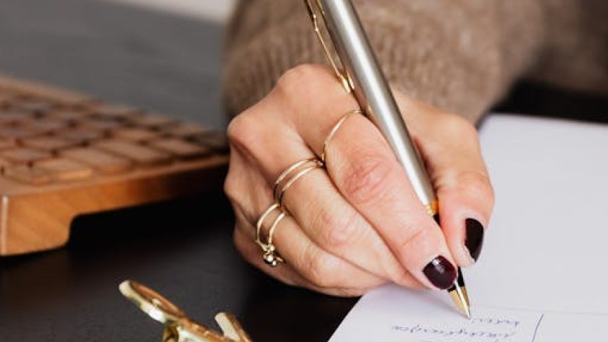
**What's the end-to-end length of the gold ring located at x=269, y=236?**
0.021 meters.

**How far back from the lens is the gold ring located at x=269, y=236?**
0.712 meters.

